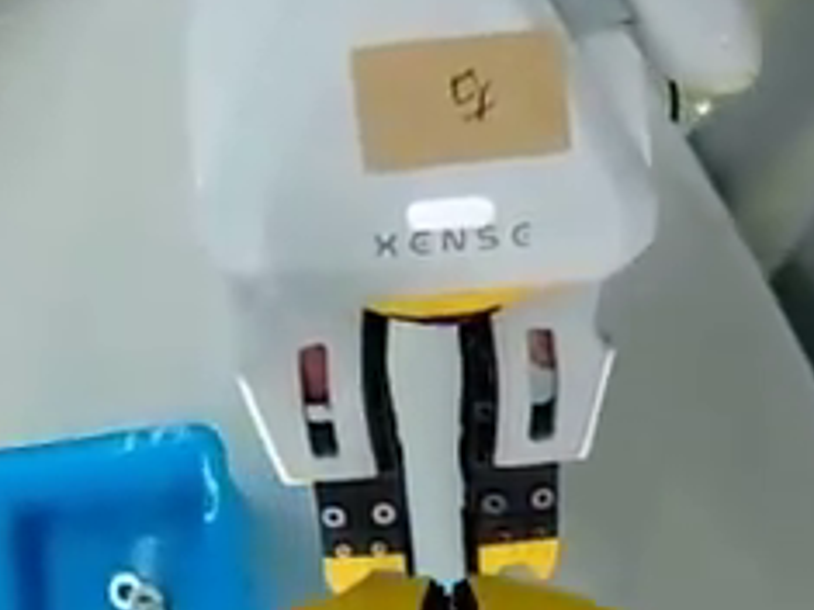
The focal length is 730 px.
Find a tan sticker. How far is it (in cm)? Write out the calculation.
Position in the image: (441, 98)
Edges: (358, 111), (565, 90)
Size in pixels = √((565 − 358)² + (111 − 90)²) = 208 px
True size ≈ 2.5 cm
Distance from the camera = focal length × true size ÷ size in pixels = 730 × 2.5 ÷ 208 = 8.8 cm
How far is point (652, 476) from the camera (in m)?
0.271
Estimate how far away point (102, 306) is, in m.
0.326
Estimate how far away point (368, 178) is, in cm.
8.7
